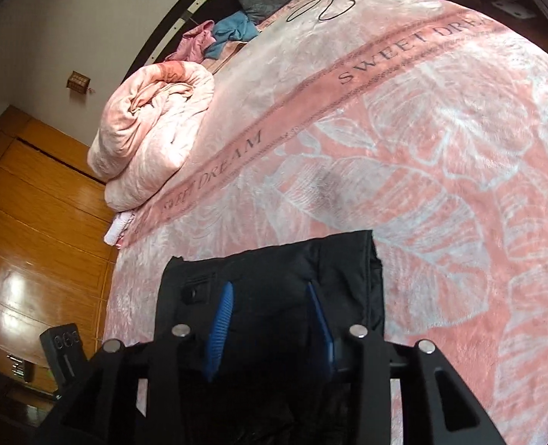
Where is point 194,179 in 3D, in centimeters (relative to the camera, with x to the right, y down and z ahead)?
(-20.7, -11.5, 58.7)

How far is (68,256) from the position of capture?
1.586 meters

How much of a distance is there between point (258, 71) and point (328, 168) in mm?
561

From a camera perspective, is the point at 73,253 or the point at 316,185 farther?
the point at 73,253

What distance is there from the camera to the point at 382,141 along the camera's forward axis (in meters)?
0.223

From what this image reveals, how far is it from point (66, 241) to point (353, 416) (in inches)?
100.99

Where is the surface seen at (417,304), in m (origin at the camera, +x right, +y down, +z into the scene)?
(0.107, 0.059, 0.143)

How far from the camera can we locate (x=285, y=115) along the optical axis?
1.311ft

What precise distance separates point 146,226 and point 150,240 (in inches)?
4.57

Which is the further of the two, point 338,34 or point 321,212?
point 338,34

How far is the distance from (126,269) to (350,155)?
0.889 m

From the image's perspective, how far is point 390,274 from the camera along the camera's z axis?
0.553 feet

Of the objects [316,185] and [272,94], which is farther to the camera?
[272,94]

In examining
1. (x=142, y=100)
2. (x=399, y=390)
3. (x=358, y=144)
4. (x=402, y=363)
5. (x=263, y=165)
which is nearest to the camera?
(x=402, y=363)

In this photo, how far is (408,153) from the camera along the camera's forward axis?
195 millimetres

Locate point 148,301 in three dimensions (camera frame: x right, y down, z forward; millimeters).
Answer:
(-326, 204, 524)

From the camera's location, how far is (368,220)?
0.202 metres

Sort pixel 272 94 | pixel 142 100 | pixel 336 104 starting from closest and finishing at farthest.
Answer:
pixel 336 104 < pixel 272 94 < pixel 142 100

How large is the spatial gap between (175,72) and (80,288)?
6.702 ft

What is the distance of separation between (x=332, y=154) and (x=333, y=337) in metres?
0.235

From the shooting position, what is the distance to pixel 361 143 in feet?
0.792

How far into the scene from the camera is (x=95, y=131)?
183.3 centimetres

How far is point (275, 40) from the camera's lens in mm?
692
